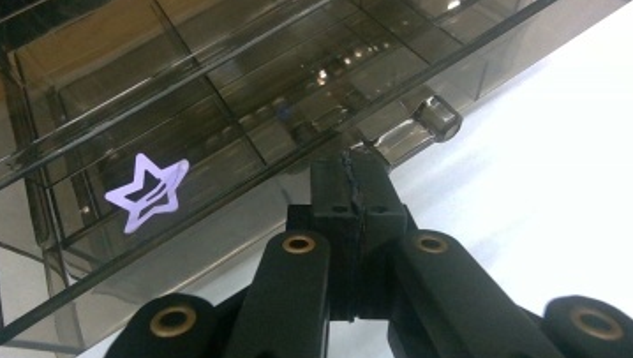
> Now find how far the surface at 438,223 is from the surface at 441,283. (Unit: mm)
127 mm.
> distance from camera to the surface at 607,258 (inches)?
6.6 in.
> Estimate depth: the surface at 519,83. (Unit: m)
0.215 m.
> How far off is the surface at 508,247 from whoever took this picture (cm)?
17.5 cm.
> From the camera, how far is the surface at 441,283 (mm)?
64 mm.
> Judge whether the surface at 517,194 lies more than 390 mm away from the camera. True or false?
False.
